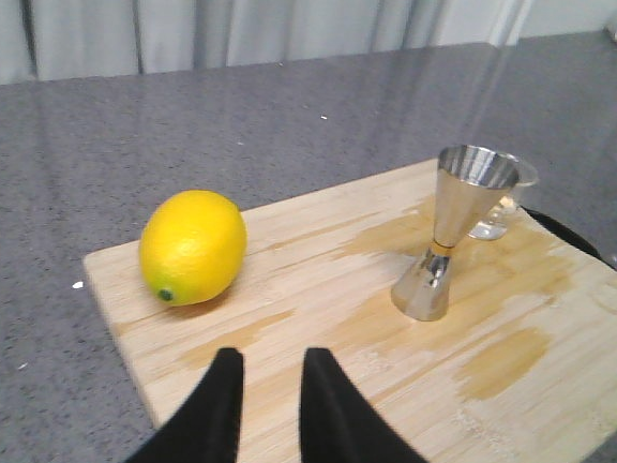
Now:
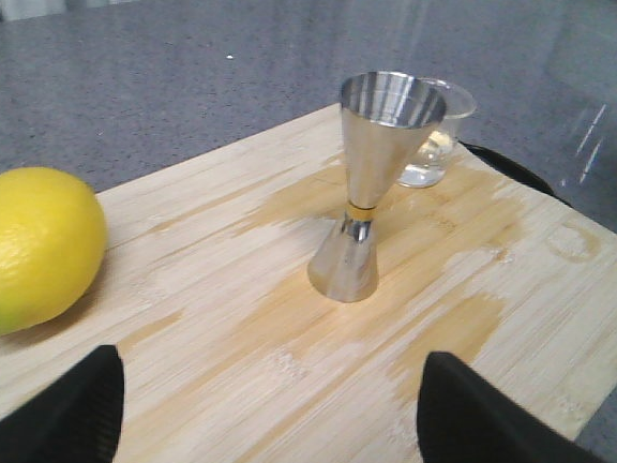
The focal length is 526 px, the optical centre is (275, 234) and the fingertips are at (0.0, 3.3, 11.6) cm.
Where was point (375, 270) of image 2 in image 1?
[447, 299]
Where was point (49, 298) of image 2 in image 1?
[213, 283]
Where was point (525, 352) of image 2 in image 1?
[566, 376]
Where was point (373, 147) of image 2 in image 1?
[459, 200]
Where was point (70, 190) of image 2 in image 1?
[228, 209]
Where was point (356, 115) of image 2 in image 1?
[449, 174]
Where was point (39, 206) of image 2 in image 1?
[212, 217]
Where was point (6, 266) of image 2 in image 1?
[192, 256]
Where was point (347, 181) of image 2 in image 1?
[434, 224]
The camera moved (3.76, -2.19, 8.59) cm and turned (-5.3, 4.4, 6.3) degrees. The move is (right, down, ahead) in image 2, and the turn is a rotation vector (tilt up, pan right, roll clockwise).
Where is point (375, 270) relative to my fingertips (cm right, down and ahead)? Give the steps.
In image 1: (447, 299)
Lens distortion: small
Without the rotation = (447, 299) rotated by (5.3, -4.4, -6.3) degrees = (406, 233)
Shift in y = 233 - 270 = -37 px
Pixels from centre = 233 - 234 = -1 px
Depth = (focal length · move down - pixels from centre · move ahead) / shift = (526 · (-2.19) - (-1) · 8.59) / (-37) = (-1151.94 - (-8.59)) / (-37) = -1143.35 / (-37) = 30.9 cm
Right of the camera = (x - centre x) · depth / focal length = (375 - 275) · 30.9 / 526 = 5.9 cm
Down from the camera = (y - centre y) · depth / focal length = (270 - 234) · 30.9 / 526 = 2.1 cm
From the fingertips = (right, down, depth) - fingertips = (5.9, 2.1, 30.9) - (0.0, 3.3, 11.6) = (5.9, -1.2, 19.3) cm
Between the fingers? no
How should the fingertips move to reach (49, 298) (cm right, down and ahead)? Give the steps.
In image 1: (213, 283)
Lens distortion: small
Without the rotation = (213, 283) rotated by (5.3, -4.4, -6.3) degrees = (175, 243)
Shift in x = 175 - 49 = 126 px
Pixels from centre = 175 - 275 = -100 px
Depth = (focal length · move right - pixels from centre · move ahead) / shift = (526 · 3.76 - (-100) · 8.59) / 126 = (1977.76 - (-859)) / 126 = 2836.76 / 126 = 22.5 cm
Right of the camera = (x - centre x) · depth / focal length = (49 - 275) · 22.5 / 526 = -9.7 cm
Down from the camera = (y - centre y) · depth / focal length = (298 - 234) · 22.5 / 526 = 2.7 cm
From the fingertips = (right, down, depth) - fingertips = (-9.7, 2.7, 22.5) - (0.0, 3.3, 11.6) = (-9.7, -0.6, 10.9) cm
Between the fingers? no
